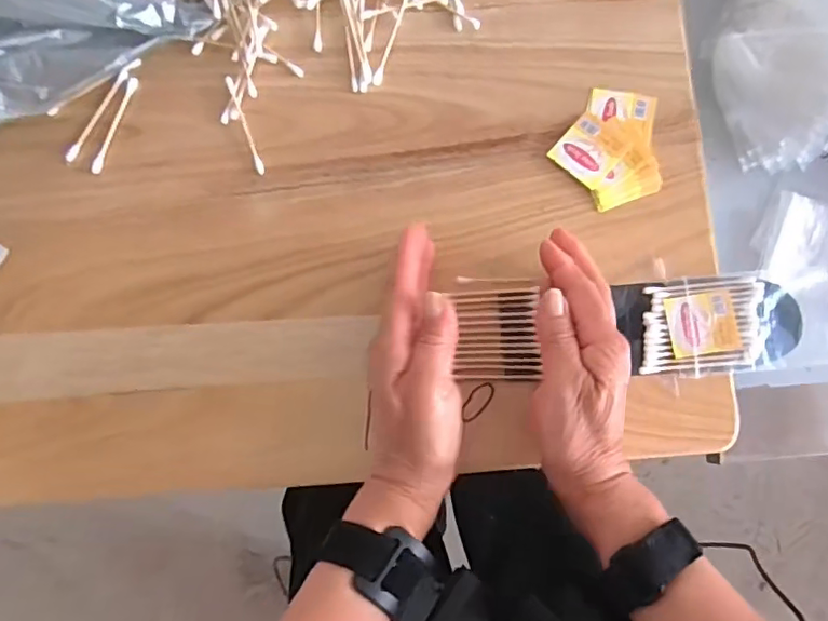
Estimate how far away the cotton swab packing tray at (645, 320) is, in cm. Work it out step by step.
Endpoints: (458, 335), (802, 322)
Physical size ≈ 22.2 cm
Size in the image = √((802 − 458)² + (335 − 322)²) = 344 px
Focal length ≈ 620 px
Distance from the camera = focal length × physical size / size in the image = 620 × 22.2 / 344 = 40.0 cm
